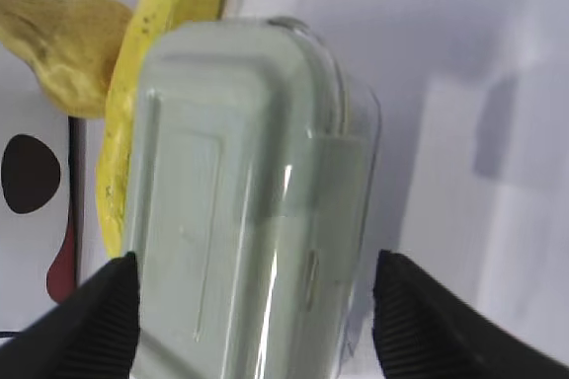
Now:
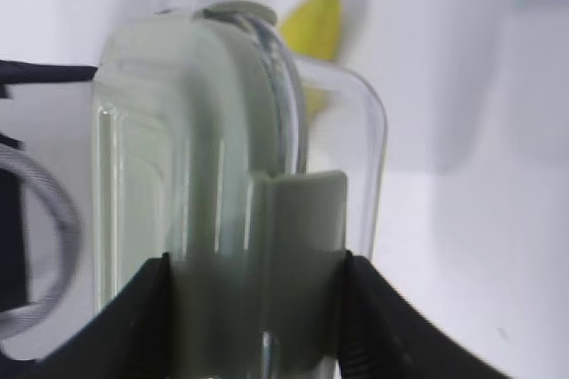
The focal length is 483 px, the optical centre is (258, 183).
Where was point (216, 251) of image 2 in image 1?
moved
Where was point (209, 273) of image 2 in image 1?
moved
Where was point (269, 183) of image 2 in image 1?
moved
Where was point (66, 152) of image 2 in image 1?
out of view
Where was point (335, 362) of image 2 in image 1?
on the gripper
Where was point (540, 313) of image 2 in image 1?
hidden
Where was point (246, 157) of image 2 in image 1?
moved
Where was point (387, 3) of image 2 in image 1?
out of view
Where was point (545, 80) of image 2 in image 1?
[417, 58]
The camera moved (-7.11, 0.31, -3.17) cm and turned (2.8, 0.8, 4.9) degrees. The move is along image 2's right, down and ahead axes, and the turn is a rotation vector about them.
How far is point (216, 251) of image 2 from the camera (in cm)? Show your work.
In image 1: it moved, so can't triangulate
Depth by eye ≈ 10.2 cm
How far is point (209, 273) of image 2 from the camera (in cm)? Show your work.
In image 1: it moved, so can't triangulate
Depth by eye ≈ 10.3 cm
